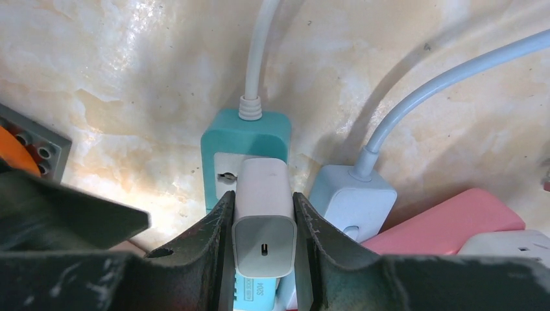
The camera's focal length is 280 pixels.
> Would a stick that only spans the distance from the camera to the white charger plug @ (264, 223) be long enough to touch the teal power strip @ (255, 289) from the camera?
No.
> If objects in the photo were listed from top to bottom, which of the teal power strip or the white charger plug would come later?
The teal power strip.
